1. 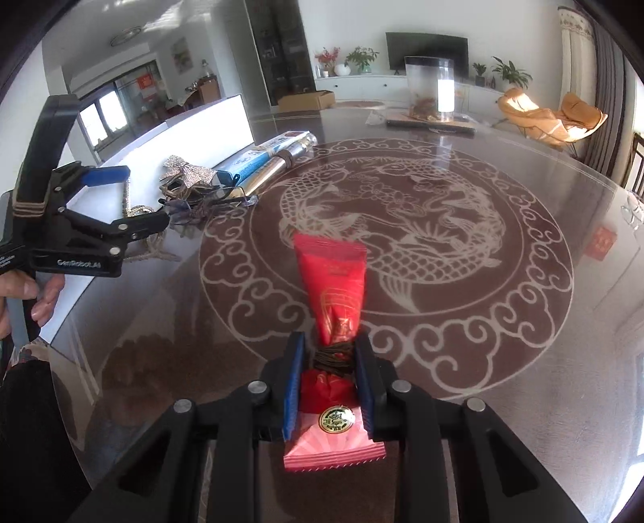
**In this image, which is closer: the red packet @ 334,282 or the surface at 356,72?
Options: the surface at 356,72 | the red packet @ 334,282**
the red packet @ 334,282

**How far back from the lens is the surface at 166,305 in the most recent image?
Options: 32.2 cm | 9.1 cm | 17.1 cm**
17.1 cm

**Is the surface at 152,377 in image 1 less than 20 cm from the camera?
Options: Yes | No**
Yes

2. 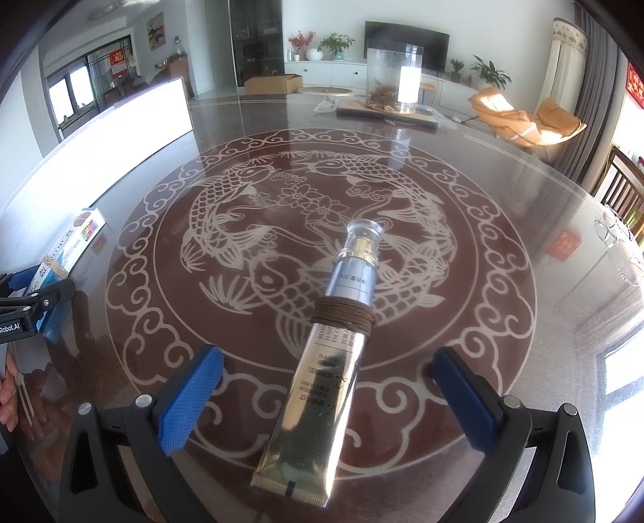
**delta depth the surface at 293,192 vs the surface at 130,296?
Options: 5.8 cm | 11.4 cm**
5.8 cm

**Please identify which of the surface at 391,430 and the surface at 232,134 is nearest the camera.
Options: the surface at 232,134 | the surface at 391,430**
the surface at 391,430

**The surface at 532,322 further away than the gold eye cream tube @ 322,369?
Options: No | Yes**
Yes

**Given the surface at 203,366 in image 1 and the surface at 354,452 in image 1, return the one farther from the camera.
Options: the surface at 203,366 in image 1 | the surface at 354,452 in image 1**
the surface at 203,366 in image 1

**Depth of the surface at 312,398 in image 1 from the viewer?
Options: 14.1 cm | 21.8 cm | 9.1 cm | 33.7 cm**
9.1 cm

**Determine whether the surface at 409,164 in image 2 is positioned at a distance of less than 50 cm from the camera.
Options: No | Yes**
Yes

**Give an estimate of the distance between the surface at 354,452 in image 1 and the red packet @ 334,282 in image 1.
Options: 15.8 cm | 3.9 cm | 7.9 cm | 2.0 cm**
7.9 cm

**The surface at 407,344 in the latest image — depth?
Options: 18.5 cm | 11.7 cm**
11.7 cm

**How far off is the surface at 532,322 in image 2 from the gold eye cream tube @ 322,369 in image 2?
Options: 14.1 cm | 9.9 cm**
14.1 cm

